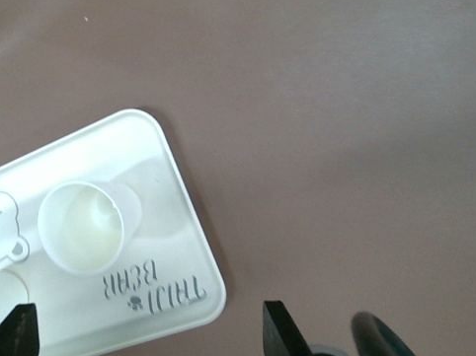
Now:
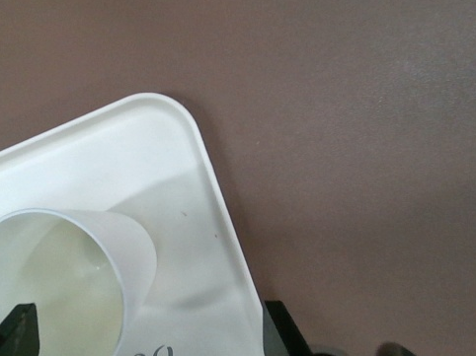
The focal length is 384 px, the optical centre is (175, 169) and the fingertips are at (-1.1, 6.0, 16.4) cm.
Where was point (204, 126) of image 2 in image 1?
[166, 127]
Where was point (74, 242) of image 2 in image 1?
[92, 200]
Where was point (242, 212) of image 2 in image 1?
[191, 178]
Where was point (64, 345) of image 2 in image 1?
[88, 254]
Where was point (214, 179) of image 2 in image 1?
[173, 161]
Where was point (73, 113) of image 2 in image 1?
[84, 122]
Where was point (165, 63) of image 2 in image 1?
[139, 89]
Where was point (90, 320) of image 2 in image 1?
[104, 243]
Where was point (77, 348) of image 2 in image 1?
[98, 255]
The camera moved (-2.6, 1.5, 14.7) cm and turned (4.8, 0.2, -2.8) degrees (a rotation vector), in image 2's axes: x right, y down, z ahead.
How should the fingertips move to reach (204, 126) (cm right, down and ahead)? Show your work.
Same point in image 1: (166, 127)
Lens distortion: small
With the camera's turn undone = (166, 127) rotated by (-4.8, -0.2, 2.8) degrees = (166, 159)
Disparity in x = 166 − 204 = -38 px
Pixels from centre = 166 − 175 = -9 px
Depth = (focal length × move right − pixels from centre × move ahead) ÷ disparity = (384 × (-2.6) − (-9) × 14.7) ÷ (-38) = (-998.4 − (-132.3)) ÷ (-38) = -866.1 ÷ (-38) = 22.8 cm
Right of the camera = (x − centre x) × depth ÷ focal length = (204 − 175) × 22.8 ÷ 384 = 1.7 cm
Down from the camera = (y − centre y) × depth ÷ focal length = (126 − 169) × 22.8 ÷ 384 = -2.6 cm
From the fingertips = (right, down, depth) − fingertips = (1.7, -2.6, 22.8) − (-1.1, 6.0, 16.4) = (2.8, -8.6, 6.4) cm
Is that point where the fingertips would close? no
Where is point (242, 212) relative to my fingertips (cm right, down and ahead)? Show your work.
Same point in image 1: (191, 178)
Lens distortion: small
With the camera's turn undone = (191, 178) rotated by (-4.8, -0.2, 2.8) degrees = (188, 211)
Disparity in x = 188 − 242 = -54 px
Pixels from centre = 188 − 175 = 13 px
Depth = (focal length × move right − pixels from centre × move ahead) ÷ disparity = (384 × (-2.6) − 13 × 14.7) ÷ (-54) = (-998.4 − 191.1) ÷ (-54) = -1189.5 ÷ (-54) = 22.0 cm
Right of the camera = (x − centre x) × depth ÷ focal length = (242 − 175) × 22.0 ÷ 384 = 3.8 cm
Down from the camera = (y − centre y) × depth ÷ focal length = (212 − 169) × 22.0 ÷ 384 = 2.5 cm
From the fingertips = (right, down, depth) − fingertips = (3.8, 2.5, 22.0) − (-1.1, 6.0, 16.4) = (4.9, -3.5, 5.6) cm
Is that point where the fingertips would close? no
